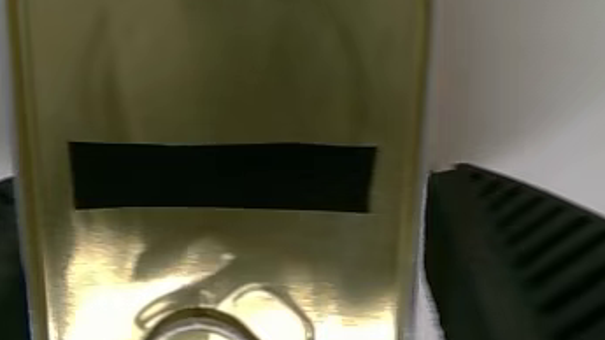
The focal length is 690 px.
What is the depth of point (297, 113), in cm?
9.7
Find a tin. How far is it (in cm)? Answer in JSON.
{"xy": [220, 27], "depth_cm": 9.3}
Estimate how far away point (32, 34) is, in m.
0.094
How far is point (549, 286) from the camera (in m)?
0.084
